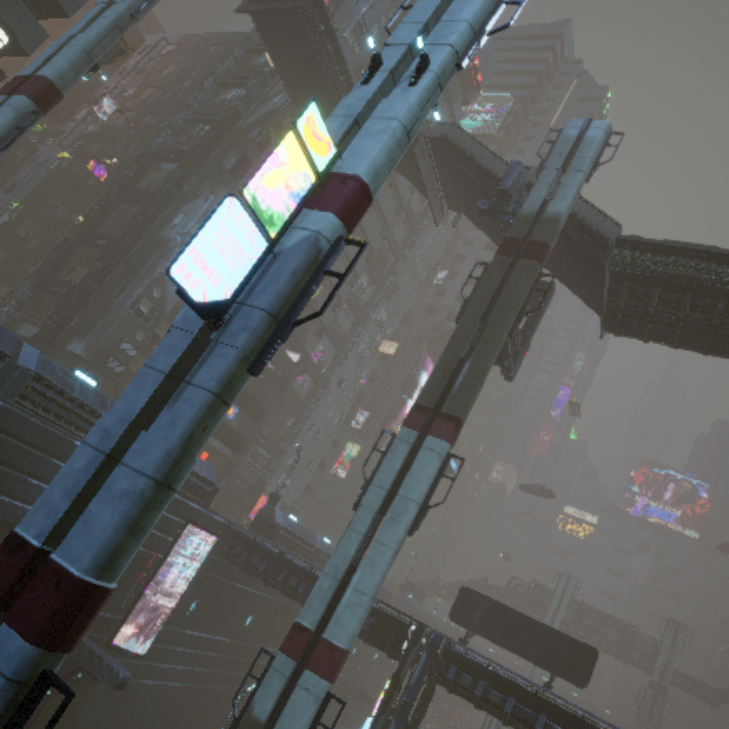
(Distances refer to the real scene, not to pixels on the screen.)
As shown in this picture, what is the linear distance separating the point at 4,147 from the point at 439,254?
2098 inches

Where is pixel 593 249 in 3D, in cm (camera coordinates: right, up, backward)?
(1050, 515, -2418)

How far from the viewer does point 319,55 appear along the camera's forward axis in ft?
116

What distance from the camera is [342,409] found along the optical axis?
58.8 meters

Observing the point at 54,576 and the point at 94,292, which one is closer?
the point at 54,576

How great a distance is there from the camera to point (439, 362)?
21.6 meters

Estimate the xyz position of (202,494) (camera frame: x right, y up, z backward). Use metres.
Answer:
(-8.33, -6.94, -28.18)

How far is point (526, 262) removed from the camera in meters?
22.9

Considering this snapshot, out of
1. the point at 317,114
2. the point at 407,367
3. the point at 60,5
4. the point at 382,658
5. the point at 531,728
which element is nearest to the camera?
the point at 317,114

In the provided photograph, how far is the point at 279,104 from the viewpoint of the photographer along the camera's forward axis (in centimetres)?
4073

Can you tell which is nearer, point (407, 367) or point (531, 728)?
point (531, 728)

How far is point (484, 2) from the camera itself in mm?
13962

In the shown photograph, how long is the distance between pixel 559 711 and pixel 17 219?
48.8 meters

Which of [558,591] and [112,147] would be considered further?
[558,591]

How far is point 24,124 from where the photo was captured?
20.7 meters

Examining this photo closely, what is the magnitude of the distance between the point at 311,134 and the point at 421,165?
23.7m

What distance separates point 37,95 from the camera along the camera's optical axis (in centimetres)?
2100

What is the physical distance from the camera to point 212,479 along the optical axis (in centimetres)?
2874

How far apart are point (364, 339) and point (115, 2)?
38.1m

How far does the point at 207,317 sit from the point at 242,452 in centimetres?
3938

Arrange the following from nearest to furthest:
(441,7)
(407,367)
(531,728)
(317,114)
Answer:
(317,114)
(441,7)
(531,728)
(407,367)

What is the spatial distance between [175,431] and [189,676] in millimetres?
27307

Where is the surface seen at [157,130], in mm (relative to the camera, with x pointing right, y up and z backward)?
(-15524, 17500, -44862)
